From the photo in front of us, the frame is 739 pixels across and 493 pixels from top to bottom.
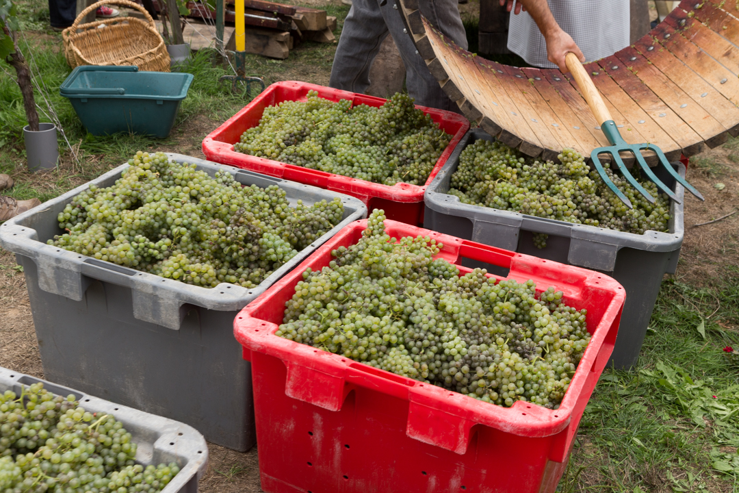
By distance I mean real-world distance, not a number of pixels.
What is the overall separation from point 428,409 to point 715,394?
1.49 m

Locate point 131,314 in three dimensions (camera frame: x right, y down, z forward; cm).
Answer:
(-71, 20, 183)

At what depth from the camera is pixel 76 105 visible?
361 cm

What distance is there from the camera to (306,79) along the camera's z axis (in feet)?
16.8

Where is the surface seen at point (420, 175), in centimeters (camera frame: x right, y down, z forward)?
(21, -29, 250)

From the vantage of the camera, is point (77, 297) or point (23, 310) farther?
point (23, 310)

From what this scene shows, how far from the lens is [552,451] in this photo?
142 cm

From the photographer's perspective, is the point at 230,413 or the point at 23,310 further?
the point at 23,310

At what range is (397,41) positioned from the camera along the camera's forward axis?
3062 millimetres

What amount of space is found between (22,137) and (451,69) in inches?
107

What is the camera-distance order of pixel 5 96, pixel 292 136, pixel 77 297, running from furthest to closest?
pixel 5 96 → pixel 292 136 → pixel 77 297

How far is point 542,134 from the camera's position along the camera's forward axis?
251cm

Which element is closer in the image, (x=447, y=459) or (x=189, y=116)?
(x=447, y=459)

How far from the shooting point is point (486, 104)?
2.40 metres

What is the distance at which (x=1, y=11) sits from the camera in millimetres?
3158

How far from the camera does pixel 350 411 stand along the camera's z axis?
154cm

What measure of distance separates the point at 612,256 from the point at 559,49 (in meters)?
1.30

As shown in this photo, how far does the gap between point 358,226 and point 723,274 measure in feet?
6.69

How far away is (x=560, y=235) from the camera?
209cm

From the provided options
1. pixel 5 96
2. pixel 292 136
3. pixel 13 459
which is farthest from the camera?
pixel 5 96

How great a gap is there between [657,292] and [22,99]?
3953mm

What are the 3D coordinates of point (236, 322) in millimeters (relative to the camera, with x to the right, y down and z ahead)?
(-338, 194, 1558)

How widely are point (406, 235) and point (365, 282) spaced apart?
345mm
